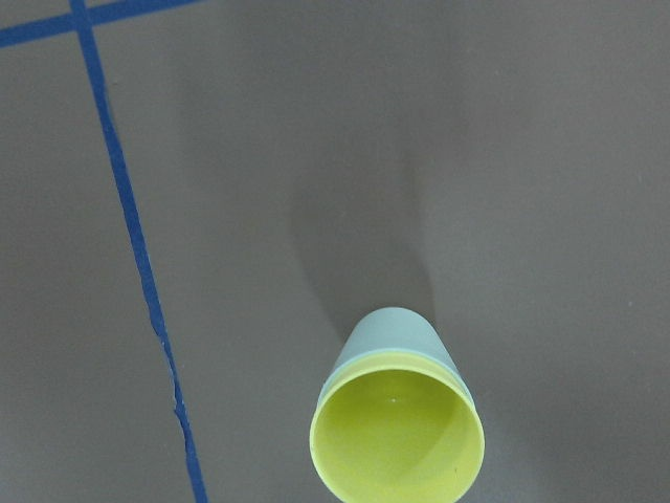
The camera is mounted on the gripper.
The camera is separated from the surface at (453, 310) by 30.4 centimeters.
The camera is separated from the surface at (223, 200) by 30.5 centimeters.
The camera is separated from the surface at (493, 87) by 27.3 centimeters.
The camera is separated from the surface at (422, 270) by 30.0 centimeters.
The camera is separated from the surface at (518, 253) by 29.2 centimeters.
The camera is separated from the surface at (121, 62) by 29.3 centimeters.
